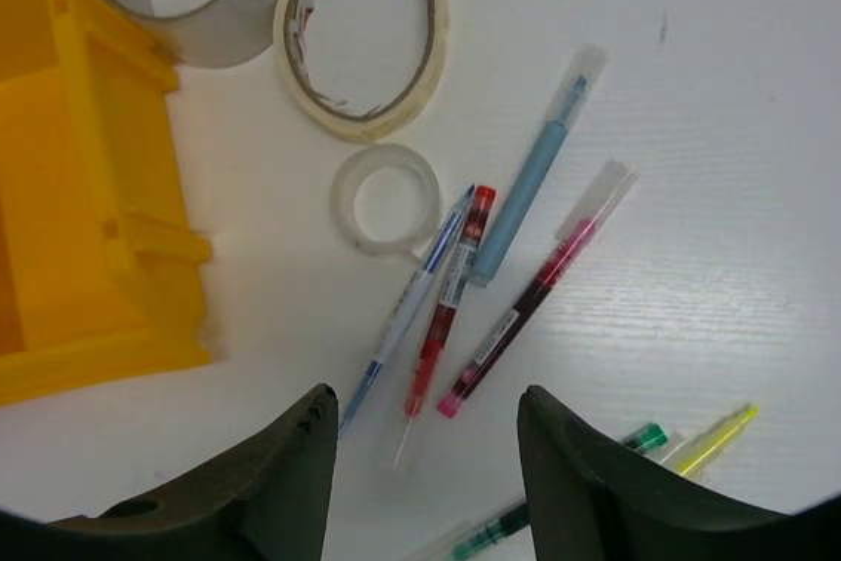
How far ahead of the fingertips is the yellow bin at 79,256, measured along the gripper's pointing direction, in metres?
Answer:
0.135
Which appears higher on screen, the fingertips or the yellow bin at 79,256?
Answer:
the yellow bin at 79,256
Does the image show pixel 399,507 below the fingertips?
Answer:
yes
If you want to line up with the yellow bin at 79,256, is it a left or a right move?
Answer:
left
